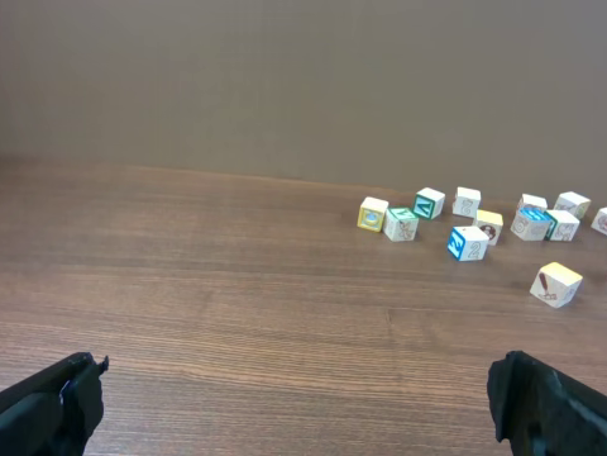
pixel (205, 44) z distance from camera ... 54.9 centimetres.
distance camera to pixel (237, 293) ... 39.0 centimetres.
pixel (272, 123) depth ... 59.8 centimetres.
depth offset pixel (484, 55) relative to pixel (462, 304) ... 13.7 centimetres.
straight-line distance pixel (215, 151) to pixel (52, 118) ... 24.8 centimetres.
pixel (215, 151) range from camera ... 62.3 centimetres.
